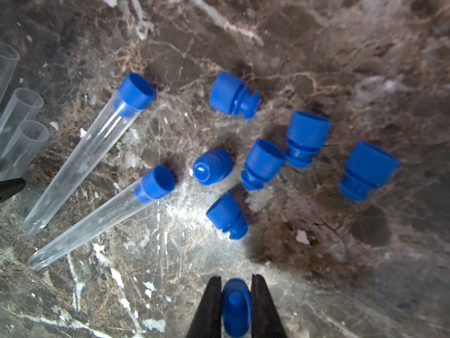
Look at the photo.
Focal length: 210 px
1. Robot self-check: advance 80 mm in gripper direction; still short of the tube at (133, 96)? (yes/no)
No.
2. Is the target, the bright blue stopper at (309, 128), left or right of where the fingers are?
Right.
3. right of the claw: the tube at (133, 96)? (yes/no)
No.
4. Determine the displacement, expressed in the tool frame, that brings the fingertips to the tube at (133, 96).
Left: 51 mm, up: 71 mm, forward: 46 mm.
